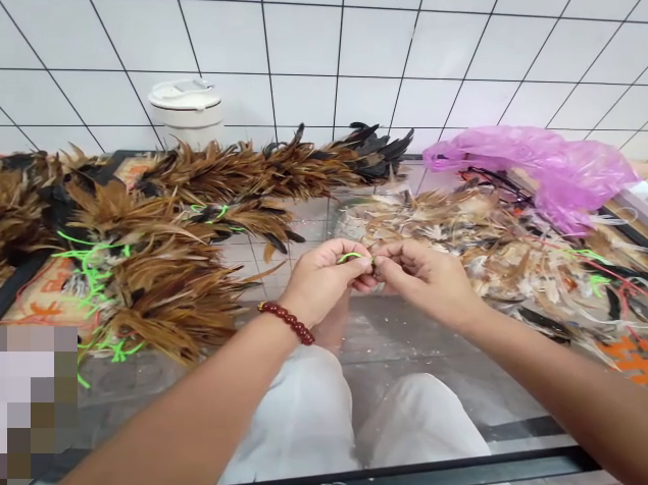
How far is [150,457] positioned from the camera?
0.192m

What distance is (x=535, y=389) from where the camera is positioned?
0.825 feet

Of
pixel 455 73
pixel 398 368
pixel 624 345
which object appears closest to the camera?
pixel 624 345

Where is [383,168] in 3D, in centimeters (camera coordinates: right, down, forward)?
(9.2, -15.1, 49.7)

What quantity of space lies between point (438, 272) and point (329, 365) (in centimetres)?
34.2

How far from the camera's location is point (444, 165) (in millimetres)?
559

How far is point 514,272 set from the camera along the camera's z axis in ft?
1.207

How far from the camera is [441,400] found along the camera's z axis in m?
0.526

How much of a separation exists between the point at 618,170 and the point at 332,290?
494mm

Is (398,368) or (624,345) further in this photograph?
(398,368)

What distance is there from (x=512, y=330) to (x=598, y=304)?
0.183 metres

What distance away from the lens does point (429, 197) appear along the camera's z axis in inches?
17.72

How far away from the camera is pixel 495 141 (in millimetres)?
477

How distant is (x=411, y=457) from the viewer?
39.8 centimetres

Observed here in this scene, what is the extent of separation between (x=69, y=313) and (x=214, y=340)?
0.156 meters

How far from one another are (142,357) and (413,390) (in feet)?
1.479

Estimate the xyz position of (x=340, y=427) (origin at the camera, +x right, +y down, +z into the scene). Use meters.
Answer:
(0.023, 0.333, 0.433)

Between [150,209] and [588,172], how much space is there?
0.563 meters

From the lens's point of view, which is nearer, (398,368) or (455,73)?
(455,73)

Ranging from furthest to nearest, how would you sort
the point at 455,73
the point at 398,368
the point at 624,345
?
the point at 398,368
the point at 455,73
the point at 624,345

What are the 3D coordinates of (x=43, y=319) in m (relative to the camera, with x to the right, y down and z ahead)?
(-0.275, 0.101, 0.326)

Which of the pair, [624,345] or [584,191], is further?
[584,191]

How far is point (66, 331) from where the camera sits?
28.8 cm
